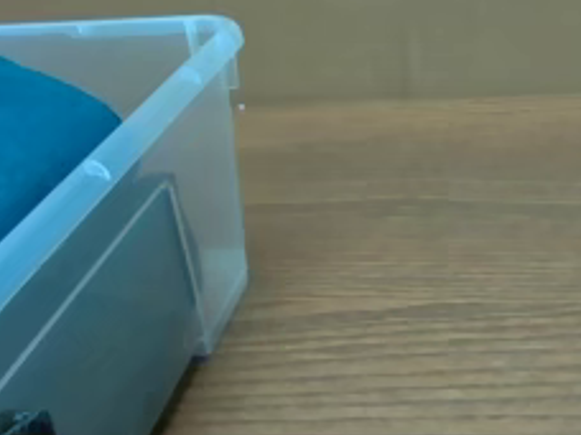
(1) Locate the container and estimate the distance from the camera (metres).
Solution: <121, 245>, 0.317 meters
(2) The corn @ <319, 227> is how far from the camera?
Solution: can't see any corn
